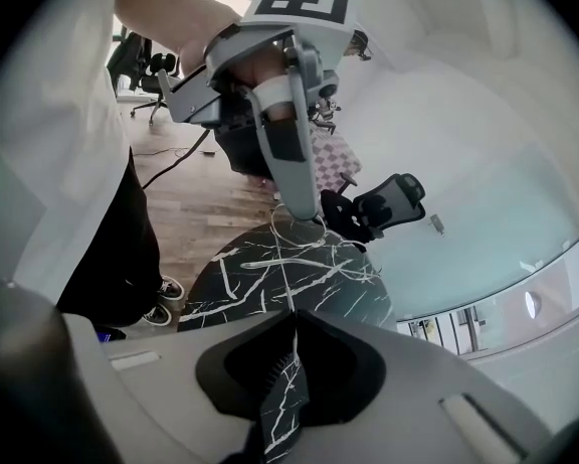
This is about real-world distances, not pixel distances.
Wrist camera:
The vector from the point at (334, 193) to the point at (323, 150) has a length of 42.9 centimeters.
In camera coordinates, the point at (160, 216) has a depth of 95.2 centimeters.
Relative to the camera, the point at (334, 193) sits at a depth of 139.5 centimeters.
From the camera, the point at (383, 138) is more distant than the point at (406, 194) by 41.0 centimeters.
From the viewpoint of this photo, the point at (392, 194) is 124.8 centimeters away.
